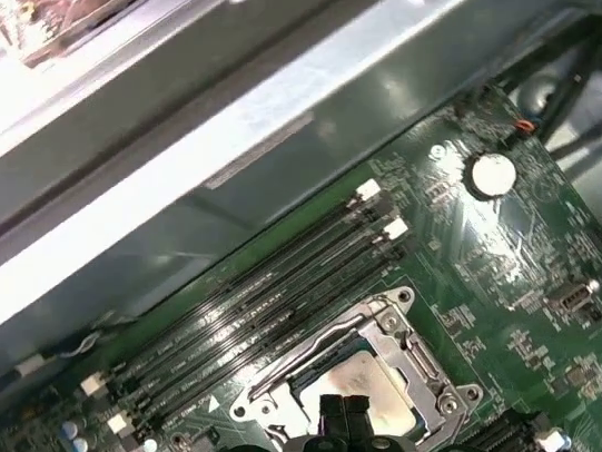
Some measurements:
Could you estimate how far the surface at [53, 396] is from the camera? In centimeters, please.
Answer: Looks like 20.7 cm.
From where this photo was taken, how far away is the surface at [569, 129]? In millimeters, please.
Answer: I'd estimate 222 mm.
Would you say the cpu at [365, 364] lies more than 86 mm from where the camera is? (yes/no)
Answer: yes
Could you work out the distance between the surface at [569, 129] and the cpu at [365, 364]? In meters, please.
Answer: 0.158 m
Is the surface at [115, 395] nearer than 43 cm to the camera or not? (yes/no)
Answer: yes
